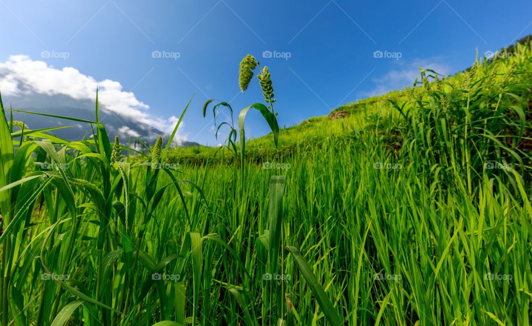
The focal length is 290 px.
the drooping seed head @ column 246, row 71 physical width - 3 cm
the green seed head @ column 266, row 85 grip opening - 3 cm
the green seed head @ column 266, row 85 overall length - 9 cm
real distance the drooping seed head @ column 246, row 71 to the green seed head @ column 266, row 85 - 9 cm
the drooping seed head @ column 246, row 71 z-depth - 77 cm
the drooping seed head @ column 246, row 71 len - 10 cm
